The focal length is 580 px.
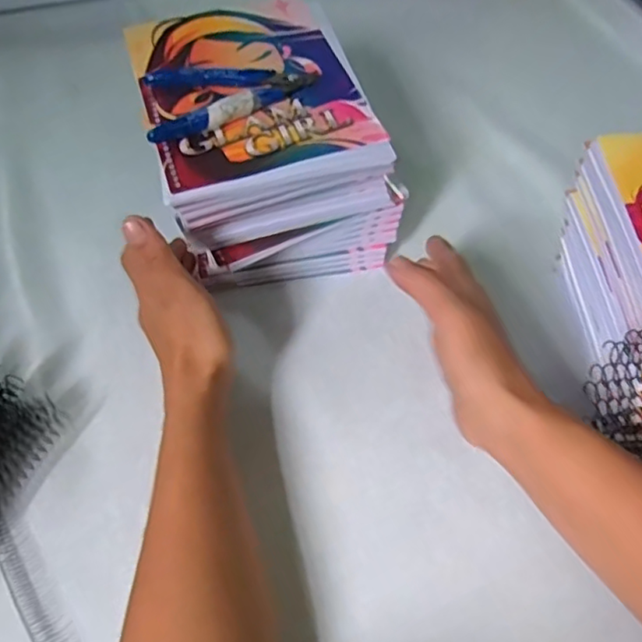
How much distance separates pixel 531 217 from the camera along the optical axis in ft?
1.587

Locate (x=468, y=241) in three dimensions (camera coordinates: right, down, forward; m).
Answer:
(0.124, -0.066, 0.493)

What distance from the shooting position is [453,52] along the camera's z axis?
2.017 ft

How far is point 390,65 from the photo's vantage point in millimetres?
623

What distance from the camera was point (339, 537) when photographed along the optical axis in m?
0.351

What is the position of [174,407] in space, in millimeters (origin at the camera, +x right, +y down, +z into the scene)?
(-86, 51, 344)

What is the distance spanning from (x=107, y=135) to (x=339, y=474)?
1.326ft

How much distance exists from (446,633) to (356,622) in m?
0.050

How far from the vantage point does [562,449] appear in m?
0.279

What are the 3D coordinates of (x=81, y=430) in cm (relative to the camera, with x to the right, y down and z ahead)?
(-16.2, 7.4, 39.5)

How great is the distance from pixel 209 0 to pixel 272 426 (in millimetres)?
562

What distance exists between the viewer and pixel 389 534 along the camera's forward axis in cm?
35.4

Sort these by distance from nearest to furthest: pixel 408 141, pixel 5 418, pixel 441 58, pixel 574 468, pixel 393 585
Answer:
pixel 574 468 < pixel 393 585 < pixel 5 418 < pixel 408 141 < pixel 441 58

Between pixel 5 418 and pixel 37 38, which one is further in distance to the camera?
pixel 37 38

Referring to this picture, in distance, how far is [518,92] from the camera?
573 mm

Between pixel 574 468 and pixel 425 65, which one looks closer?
pixel 574 468

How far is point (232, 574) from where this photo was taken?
0.988 ft

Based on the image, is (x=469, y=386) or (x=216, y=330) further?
(x=216, y=330)

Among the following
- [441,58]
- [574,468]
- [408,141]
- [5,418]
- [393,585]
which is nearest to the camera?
[574,468]

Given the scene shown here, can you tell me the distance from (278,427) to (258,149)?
0.183m

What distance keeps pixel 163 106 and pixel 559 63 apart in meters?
0.393

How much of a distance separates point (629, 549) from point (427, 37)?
550 millimetres

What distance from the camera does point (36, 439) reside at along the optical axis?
15.10 inches
